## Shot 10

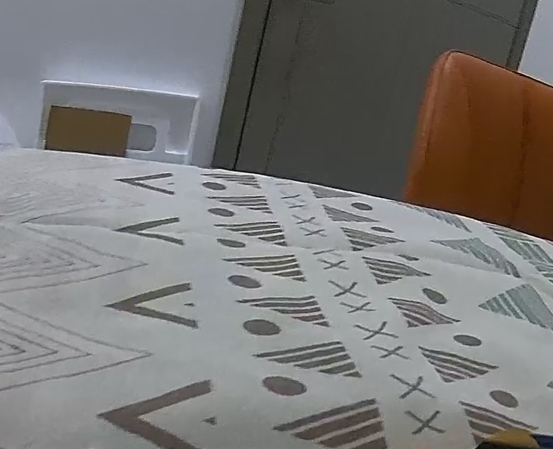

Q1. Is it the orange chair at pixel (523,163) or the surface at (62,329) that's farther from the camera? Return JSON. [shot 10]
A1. {"value": "orange chair at pixel (523,163)"}

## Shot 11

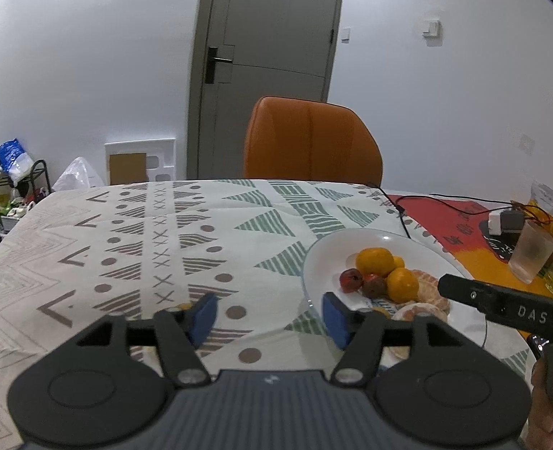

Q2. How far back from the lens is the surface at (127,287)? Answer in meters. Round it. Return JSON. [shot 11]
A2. {"value_m": 0.2}

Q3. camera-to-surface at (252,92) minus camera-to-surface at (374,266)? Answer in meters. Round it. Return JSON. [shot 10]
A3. {"value_m": 1.3}

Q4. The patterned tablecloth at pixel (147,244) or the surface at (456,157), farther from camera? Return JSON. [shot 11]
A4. {"value": "surface at (456,157)"}

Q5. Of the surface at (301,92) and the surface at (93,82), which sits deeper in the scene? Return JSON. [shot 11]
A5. {"value": "surface at (301,92)"}

